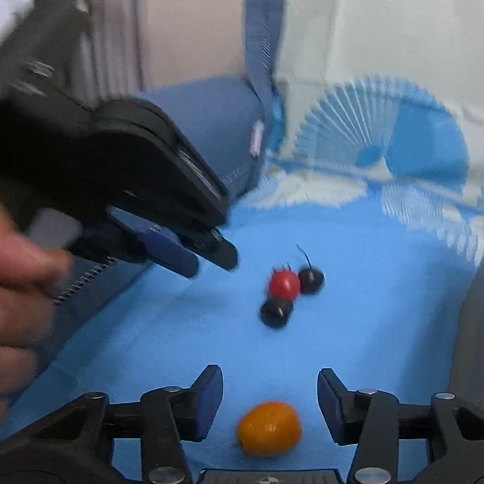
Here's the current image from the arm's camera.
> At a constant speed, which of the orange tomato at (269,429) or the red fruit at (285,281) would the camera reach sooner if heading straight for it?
The orange tomato
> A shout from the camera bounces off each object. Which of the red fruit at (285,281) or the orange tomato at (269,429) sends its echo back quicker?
The orange tomato
